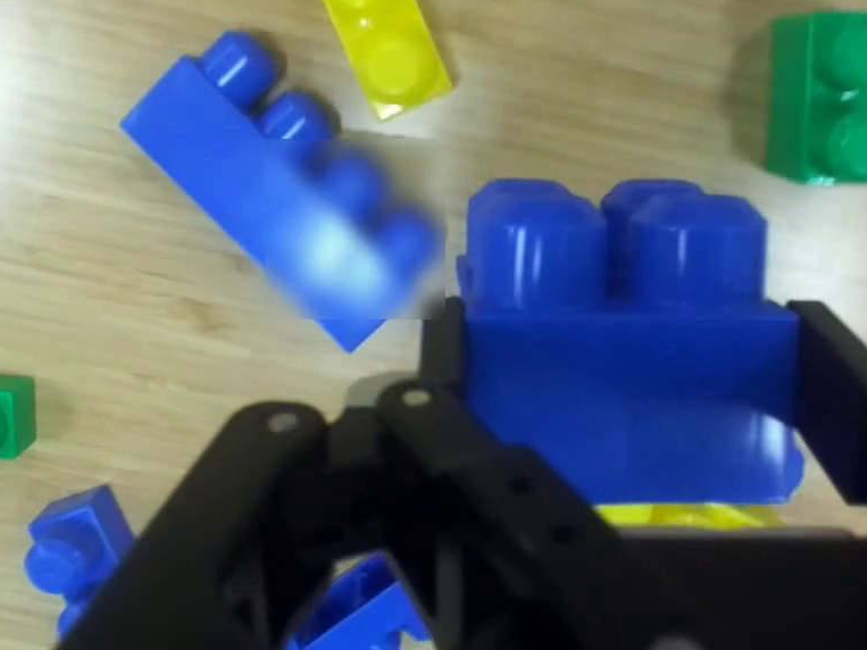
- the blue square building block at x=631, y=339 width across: 6.0 cm.
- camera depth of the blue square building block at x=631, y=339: 14.9 cm.
